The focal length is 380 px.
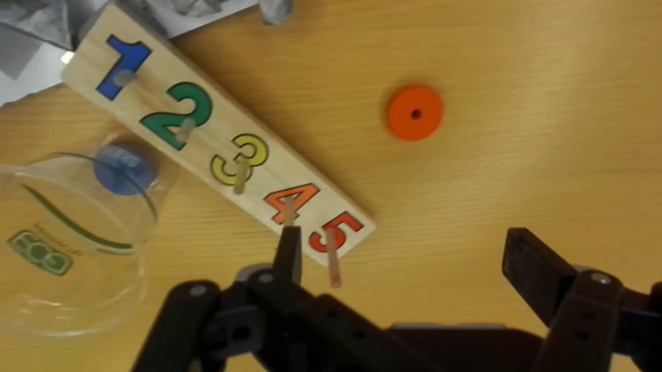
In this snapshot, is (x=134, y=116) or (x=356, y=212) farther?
(x=356, y=212)

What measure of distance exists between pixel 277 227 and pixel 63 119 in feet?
0.52

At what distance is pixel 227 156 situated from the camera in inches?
9.48

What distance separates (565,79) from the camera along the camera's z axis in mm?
250

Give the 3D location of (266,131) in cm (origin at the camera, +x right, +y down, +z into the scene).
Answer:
(-4.1, -3.5, 23.7)

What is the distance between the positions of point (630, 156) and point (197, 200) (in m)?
0.32

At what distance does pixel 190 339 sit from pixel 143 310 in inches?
11.35

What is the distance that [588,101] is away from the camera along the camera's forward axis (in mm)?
258

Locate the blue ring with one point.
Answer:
(121,173)

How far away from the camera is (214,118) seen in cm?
22.7

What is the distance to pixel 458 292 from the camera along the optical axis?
0.34 metres

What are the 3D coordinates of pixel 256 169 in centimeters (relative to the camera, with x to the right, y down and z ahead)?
(-5.0, -1.2, 24.7)

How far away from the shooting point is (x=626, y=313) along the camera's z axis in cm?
10.9

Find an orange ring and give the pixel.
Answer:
(403, 123)

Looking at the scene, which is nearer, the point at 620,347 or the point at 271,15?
the point at 620,347

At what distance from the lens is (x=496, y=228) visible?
1.006 ft

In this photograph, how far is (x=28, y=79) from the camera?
0.23 meters

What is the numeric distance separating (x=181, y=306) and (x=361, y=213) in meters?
0.19

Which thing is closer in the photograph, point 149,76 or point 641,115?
point 149,76
